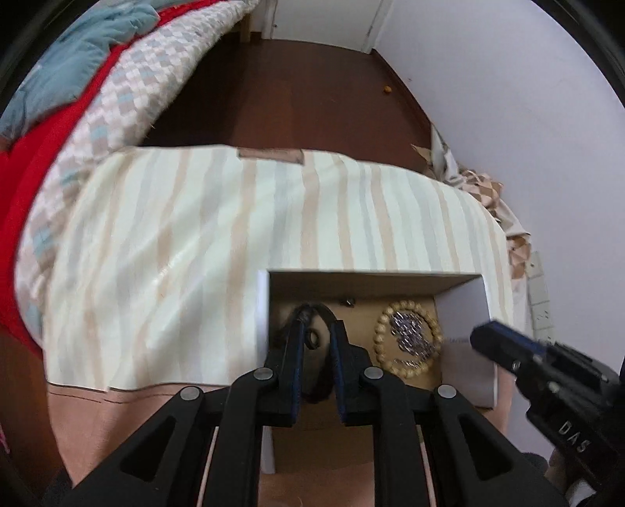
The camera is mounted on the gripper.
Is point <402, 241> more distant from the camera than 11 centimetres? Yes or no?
Yes
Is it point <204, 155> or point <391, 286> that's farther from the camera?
Point <204, 155>
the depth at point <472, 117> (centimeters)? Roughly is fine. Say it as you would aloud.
Seventy-four centimetres
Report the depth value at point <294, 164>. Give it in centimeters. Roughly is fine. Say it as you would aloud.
Twenty-four centimetres
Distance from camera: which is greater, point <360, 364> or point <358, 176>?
Point <358, 176>
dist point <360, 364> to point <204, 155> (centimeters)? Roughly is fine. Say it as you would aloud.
Twenty-five centimetres
